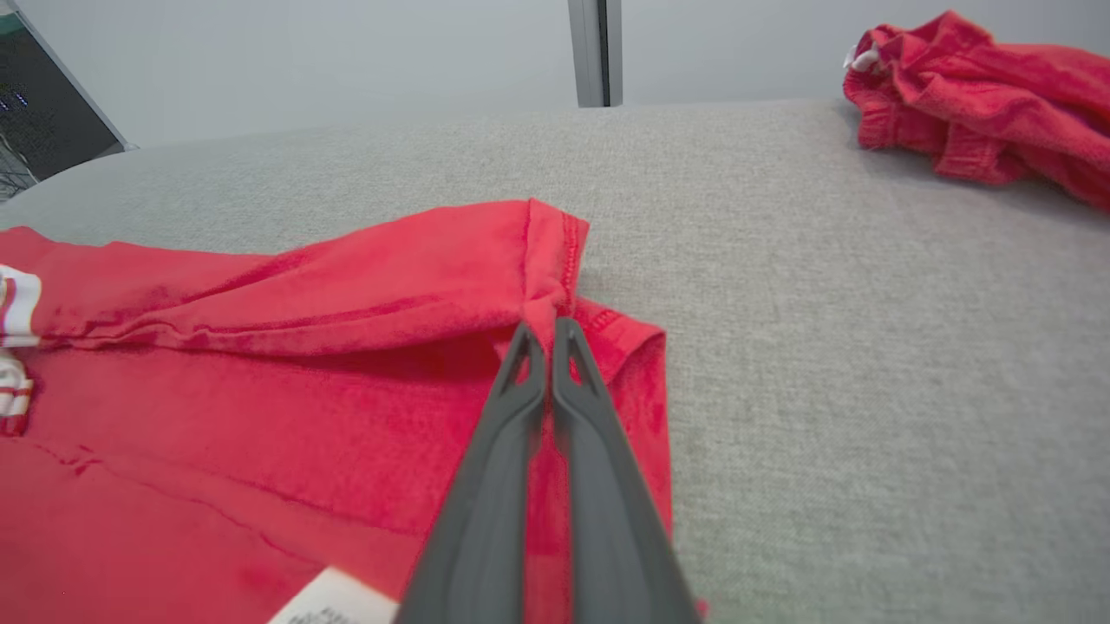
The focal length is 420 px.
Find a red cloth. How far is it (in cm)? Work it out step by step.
Pixel: (992, 105)
Edges: (970, 179), (997, 44)
Span in pixels = √((997 − 970)² + (179 − 44)²) = 138 px
Physical span ≈ 5.7 cm
Distance from the camera = focal length × physical span ÷ span in pixels = 420 × 5.7 ÷ 138 = 17.3 cm
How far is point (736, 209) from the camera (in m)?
0.199
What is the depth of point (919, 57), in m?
0.183
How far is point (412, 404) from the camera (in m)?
0.139
